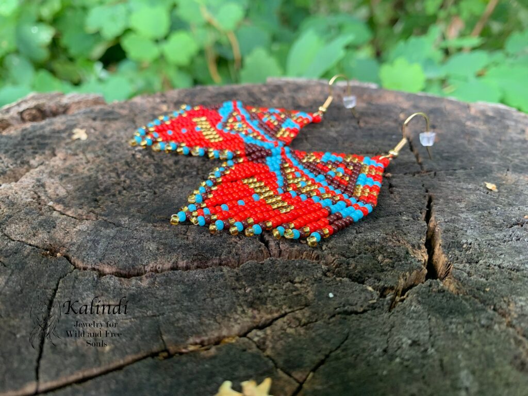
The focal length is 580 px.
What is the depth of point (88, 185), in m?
0.150
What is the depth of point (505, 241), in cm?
13.5
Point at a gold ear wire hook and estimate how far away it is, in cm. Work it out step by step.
Pixel: (405, 138)
Edge pixels: (389, 159), (428, 117)
Apparent span = √((428 - 389)² + (159 - 117)²) = 57 px
Actual span ≈ 1.6 cm
Distance from the camera = focal length × actual span / apparent span = 580 × 1.6 / 57 = 16.3 cm
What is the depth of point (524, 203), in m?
0.146
